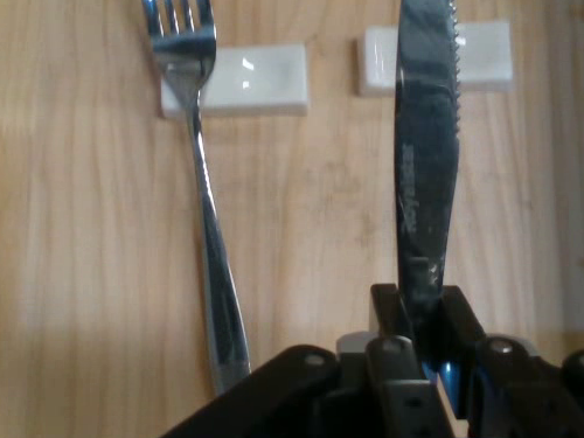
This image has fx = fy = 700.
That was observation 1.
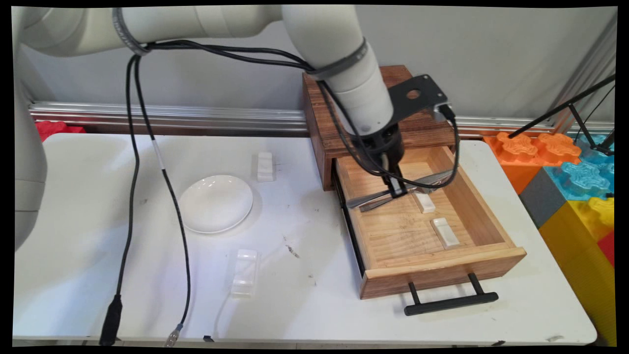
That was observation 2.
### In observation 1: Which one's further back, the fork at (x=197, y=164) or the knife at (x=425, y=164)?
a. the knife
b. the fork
b. the fork

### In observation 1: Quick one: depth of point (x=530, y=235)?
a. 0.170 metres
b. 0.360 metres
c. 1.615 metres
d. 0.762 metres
b. 0.360 metres

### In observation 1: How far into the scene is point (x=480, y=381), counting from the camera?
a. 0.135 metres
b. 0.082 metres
a. 0.135 metres

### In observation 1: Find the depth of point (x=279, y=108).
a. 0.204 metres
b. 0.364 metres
b. 0.364 metres

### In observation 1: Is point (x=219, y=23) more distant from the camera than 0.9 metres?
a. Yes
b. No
b. No

